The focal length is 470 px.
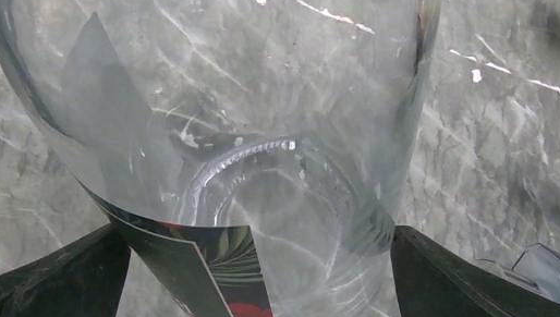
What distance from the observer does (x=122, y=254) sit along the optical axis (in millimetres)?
142

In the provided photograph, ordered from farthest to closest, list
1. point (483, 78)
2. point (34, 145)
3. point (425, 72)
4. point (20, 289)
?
point (483, 78) → point (425, 72) → point (34, 145) → point (20, 289)

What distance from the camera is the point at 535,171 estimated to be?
0.277 m

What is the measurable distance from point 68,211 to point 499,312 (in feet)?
0.608

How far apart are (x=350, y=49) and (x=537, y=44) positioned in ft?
0.420

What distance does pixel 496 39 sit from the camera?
0.271 meters

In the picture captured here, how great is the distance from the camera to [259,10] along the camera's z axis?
224 millimetres

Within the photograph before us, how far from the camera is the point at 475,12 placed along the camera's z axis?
268 mm

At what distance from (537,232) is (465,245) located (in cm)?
5.0

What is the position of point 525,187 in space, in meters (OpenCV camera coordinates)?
(0.143, 0.017, 0.275)

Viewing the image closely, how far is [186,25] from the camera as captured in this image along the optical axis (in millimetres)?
219

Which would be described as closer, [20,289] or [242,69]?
[20,289]

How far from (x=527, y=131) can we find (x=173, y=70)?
203 mm

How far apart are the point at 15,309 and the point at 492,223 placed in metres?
0.251

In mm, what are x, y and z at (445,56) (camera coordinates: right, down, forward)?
(90, -56, 262)

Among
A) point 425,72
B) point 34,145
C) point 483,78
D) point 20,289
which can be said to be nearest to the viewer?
point 20,289

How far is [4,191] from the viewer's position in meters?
0.202

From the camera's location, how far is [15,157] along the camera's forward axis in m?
0.204

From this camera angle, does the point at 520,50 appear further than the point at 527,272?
Yes

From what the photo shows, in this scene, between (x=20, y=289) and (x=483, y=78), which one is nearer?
(x=20, y=289)

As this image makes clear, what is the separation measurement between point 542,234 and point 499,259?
33mm

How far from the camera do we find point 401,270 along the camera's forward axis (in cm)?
13.3

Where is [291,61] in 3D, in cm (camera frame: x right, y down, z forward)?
(0.5, -4.5, 22.4)
